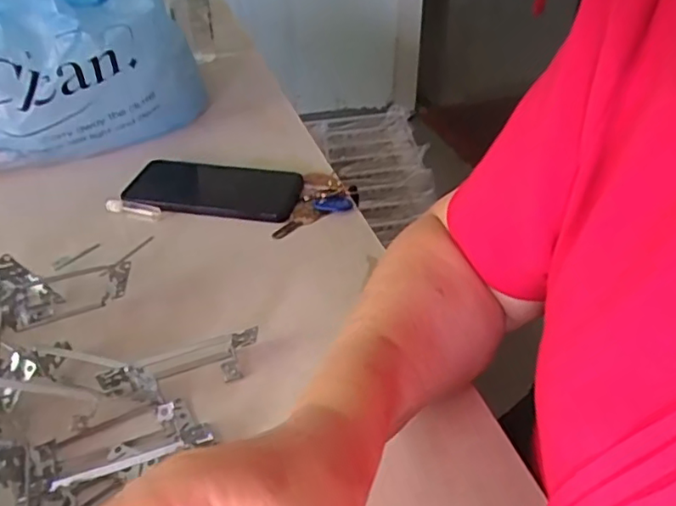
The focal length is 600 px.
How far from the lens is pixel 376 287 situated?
37.7 cm

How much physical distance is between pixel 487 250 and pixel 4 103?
486 millimetres

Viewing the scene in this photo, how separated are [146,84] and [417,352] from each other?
0.478 meters

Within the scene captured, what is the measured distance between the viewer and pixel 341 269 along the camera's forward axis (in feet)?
1.722

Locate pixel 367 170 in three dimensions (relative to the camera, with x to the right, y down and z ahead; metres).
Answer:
(0.053, -0.149, 1.089)

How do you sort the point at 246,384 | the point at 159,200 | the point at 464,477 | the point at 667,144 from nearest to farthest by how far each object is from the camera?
the point at 667,144
the point at 464,477
the point at 246,384
the point at 159,200

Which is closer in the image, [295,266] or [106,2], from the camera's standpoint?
[295,266]

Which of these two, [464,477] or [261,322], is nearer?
[464,477]

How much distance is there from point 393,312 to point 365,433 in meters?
0.094

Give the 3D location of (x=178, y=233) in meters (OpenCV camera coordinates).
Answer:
(-0.147, -0.018, 0.557)

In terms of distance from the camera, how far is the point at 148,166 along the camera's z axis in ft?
2.072

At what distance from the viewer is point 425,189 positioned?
39.62 inches

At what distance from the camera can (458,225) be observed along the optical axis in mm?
402

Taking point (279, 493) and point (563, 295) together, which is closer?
point (279, 493)

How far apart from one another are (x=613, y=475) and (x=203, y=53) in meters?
0.900

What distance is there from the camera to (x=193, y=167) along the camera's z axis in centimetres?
63.2

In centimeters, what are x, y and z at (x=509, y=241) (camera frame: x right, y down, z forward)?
(10.2, -0.7, 35.9)

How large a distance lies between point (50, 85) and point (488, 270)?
1.485 ft

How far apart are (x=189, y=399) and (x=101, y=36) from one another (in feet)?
1.311

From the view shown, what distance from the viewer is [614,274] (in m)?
0.258

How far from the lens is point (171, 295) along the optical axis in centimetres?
49.4

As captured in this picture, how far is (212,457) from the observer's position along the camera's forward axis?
0.741 feet

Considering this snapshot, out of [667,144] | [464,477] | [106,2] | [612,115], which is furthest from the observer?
[106,2]
